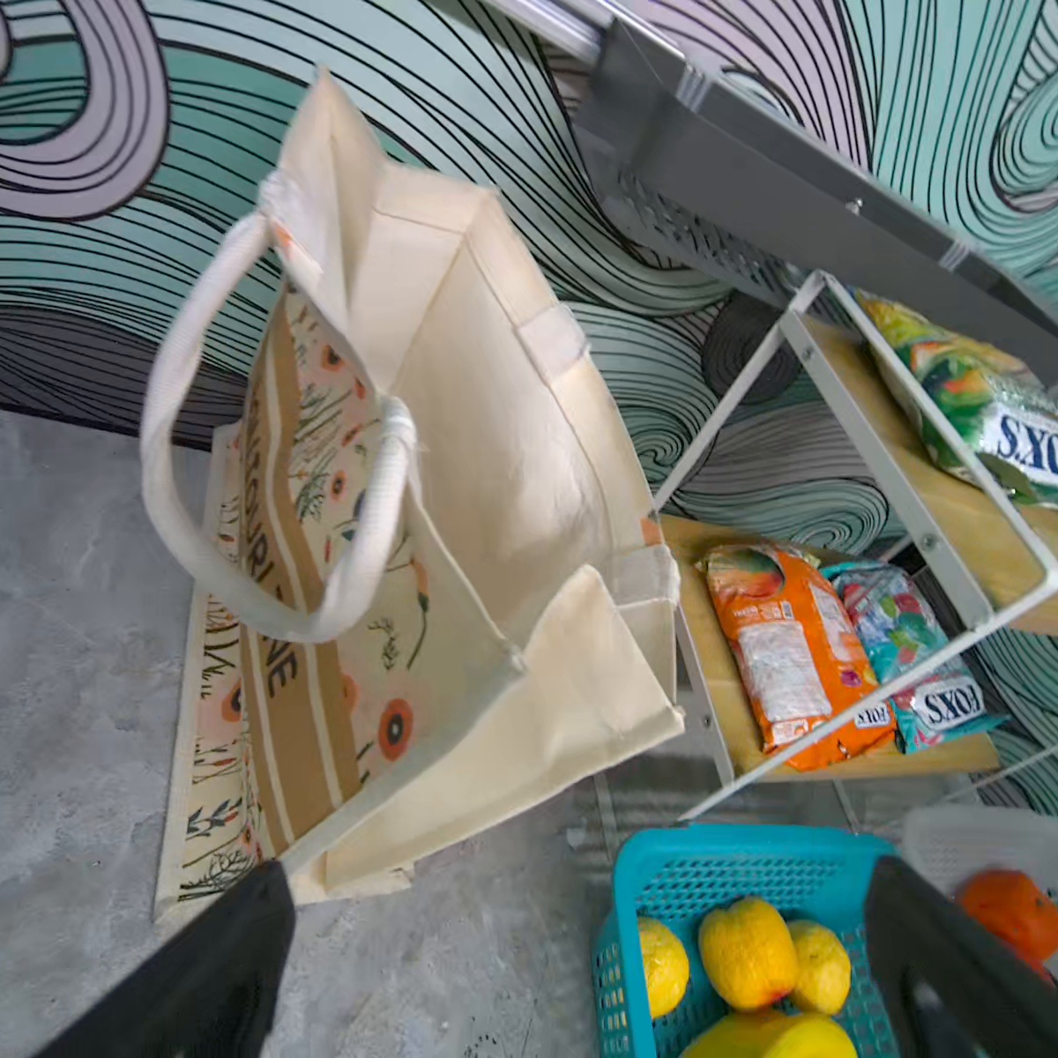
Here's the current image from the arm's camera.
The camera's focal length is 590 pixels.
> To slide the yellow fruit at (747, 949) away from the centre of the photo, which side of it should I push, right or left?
Left.
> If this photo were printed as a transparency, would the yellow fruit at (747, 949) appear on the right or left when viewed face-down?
Left.
